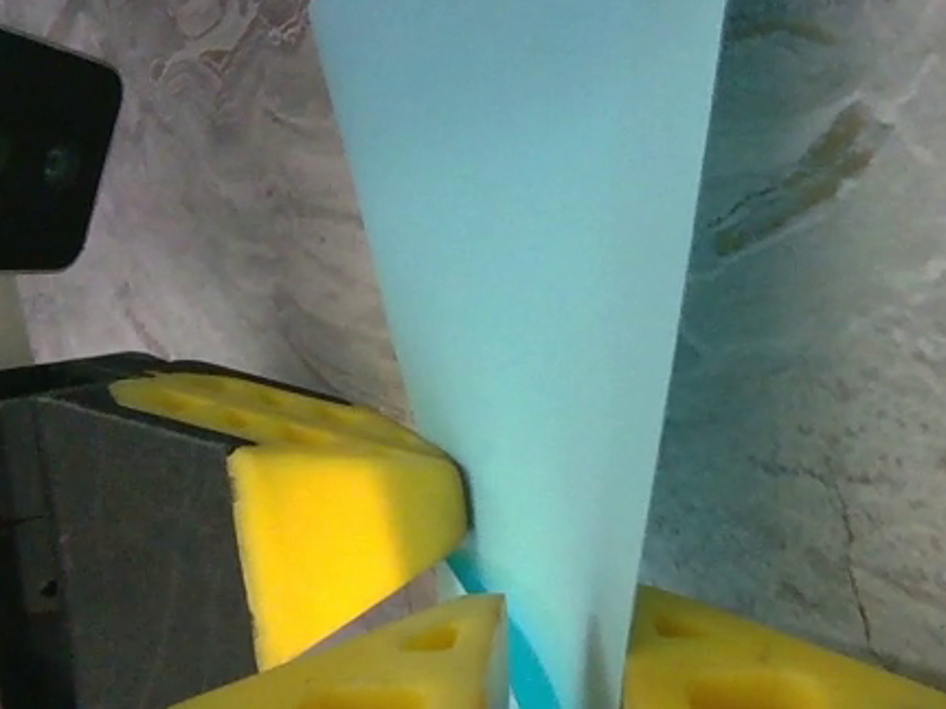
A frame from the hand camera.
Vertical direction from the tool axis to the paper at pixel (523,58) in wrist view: up
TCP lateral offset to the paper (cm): left by 0.4
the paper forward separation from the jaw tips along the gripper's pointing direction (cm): 5.1
